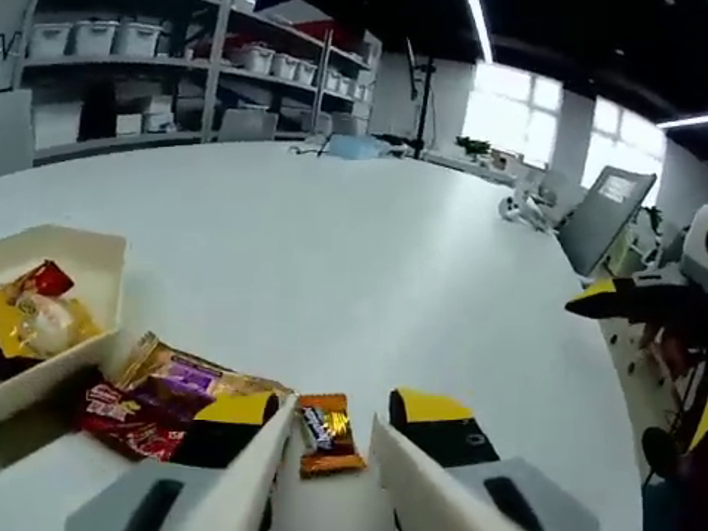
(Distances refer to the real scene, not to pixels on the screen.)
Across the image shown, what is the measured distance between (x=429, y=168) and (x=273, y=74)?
2.06 m

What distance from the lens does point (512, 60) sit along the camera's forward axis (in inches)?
154.13

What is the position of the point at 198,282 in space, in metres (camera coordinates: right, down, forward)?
(-0.121, 0.014, 0.222)

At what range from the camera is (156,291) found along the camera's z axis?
0.653 ft

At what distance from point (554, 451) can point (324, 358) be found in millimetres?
152

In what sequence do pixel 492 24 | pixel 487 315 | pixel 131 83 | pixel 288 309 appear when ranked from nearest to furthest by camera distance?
pixel 288 309
pixel 487 315
pixel 131 83
pixel 492 24

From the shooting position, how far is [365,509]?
0.324 feet

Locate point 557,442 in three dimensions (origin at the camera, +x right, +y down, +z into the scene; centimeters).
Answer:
(12.1, 10.4, 13.3)

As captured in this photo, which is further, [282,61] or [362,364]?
[282,61]

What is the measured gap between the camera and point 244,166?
0.68 m

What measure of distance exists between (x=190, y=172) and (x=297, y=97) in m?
3.36

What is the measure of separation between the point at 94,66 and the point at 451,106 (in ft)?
16.61

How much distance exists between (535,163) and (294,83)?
157.40 inches

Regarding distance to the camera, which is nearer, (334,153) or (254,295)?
(254,295)

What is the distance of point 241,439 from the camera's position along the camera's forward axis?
0.07m

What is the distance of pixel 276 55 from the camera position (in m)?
2.35

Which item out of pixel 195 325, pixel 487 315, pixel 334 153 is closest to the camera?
pixel 195 325

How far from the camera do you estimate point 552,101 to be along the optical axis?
3.91 metres

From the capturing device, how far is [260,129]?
2.16 meters

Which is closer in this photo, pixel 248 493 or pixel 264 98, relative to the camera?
pixel 248 493

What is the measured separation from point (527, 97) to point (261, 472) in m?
5.74

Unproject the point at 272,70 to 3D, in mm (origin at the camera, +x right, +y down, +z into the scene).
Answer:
(-727, -1800, 2418)

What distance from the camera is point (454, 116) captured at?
4709mm
